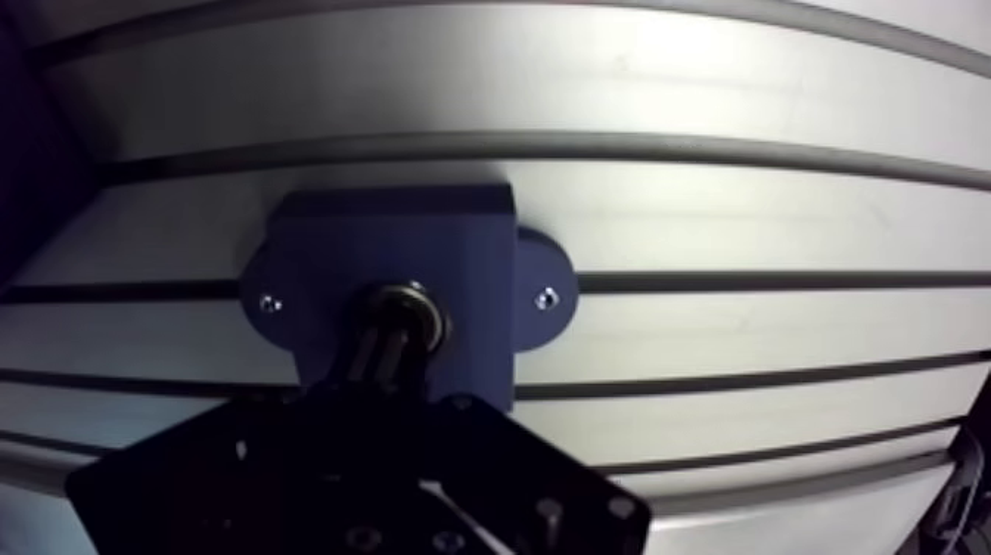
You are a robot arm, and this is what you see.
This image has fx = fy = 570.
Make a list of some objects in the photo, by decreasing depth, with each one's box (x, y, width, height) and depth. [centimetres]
silver screw: [534, 286, 26, 25]; 19.2 cm
silver screw: [260, 294, 23, 20]; 19.1 cm
metal ring: [373, 282, 75, 71]; 17.1 cm
silver screw: [608, 496, 28, 24]; 9.6 cm

